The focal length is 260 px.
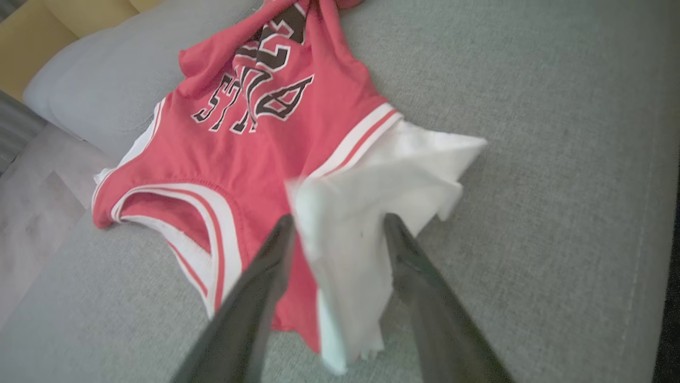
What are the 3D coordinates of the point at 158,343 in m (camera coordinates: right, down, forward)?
(-0.111, 0.085, 0.153)

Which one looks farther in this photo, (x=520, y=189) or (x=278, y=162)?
(x=278, y=162)

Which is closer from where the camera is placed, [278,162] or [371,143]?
[371,143]

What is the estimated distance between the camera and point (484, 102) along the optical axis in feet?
0.51

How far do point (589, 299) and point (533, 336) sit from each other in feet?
0.09

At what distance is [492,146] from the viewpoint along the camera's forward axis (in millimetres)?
142

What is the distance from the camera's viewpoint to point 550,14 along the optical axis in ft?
0.55

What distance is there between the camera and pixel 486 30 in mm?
176

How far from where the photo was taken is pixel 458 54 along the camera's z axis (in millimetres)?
174

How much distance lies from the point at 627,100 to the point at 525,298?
12.4 centimetres

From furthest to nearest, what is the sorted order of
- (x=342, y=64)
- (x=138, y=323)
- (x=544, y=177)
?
1. (x=342, y=64)
2. (x=138, y=323)
3. (x=544, y=177)

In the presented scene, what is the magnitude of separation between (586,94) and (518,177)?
6.7cm

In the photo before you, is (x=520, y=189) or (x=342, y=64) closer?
(x=520, y=189)

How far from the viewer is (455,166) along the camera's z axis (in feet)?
0.44

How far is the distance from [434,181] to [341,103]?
8.9 cm

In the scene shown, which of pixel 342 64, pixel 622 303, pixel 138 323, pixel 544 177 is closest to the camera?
pixel 622 303

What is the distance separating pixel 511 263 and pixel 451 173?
0.166ft

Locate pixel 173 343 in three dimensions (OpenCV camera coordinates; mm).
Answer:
(-99, 83, 150)

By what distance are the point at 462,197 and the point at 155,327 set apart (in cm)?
19.9

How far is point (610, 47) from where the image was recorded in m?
0.15

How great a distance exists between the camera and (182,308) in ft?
0.52

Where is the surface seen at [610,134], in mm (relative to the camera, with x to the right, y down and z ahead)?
(140, -36, 128)

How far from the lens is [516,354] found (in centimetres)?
10.5
